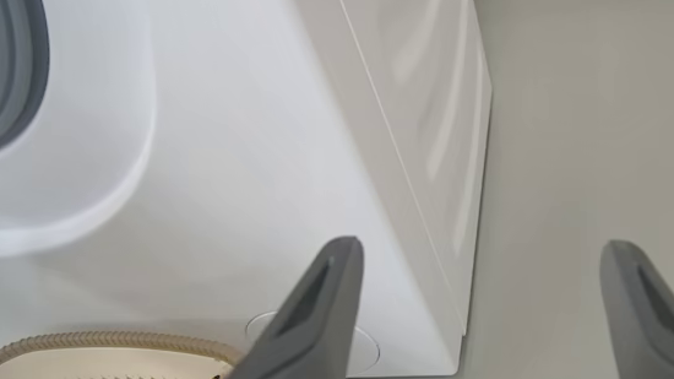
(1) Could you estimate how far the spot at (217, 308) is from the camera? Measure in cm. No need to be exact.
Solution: 49 cm
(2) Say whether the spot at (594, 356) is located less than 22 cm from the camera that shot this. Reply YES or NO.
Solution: NO
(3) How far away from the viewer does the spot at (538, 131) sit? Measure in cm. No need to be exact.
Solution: 70 cm
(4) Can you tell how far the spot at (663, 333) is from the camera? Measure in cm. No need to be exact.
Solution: 8 cm
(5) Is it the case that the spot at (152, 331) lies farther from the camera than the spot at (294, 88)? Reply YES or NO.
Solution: YES
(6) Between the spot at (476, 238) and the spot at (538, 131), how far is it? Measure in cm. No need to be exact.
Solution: 18 cm
